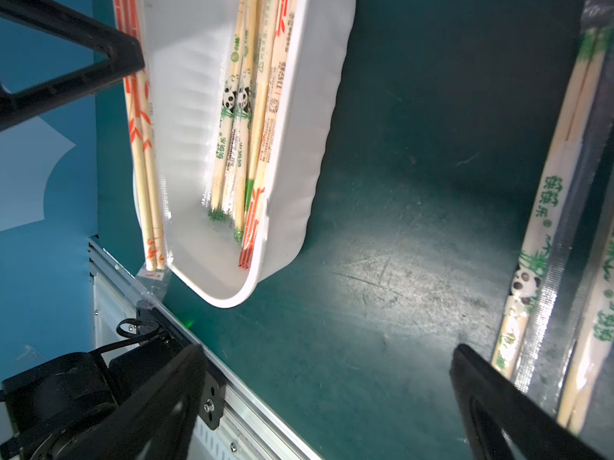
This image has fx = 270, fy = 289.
tip-to-white plastic tray near column 188, row 27 offset (cm): 11 left; 12 up; 19 forward
